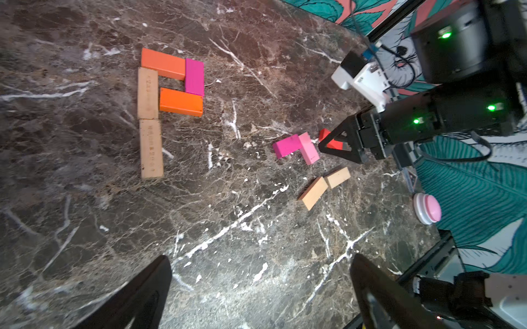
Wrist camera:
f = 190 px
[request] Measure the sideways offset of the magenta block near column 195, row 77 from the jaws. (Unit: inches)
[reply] left by 4.0
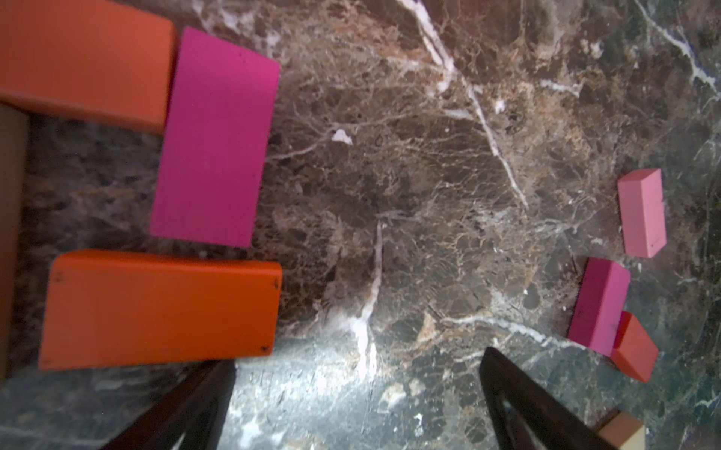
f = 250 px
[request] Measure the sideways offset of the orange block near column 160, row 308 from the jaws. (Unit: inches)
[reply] left by 2.3
